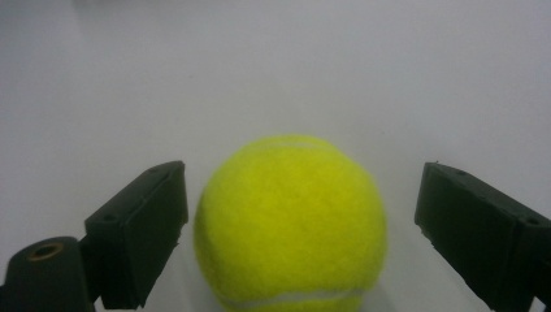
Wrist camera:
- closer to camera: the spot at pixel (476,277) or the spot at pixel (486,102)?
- Going with the spot at pixel (476,277).
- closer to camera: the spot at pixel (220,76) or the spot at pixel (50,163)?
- Going with the spot at pixel (50,163).
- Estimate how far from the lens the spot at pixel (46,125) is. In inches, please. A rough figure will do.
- Depth: 6 in.
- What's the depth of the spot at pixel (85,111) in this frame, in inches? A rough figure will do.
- Depth: 7 in.
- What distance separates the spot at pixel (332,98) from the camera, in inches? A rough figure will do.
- Somewhere near 7 in.
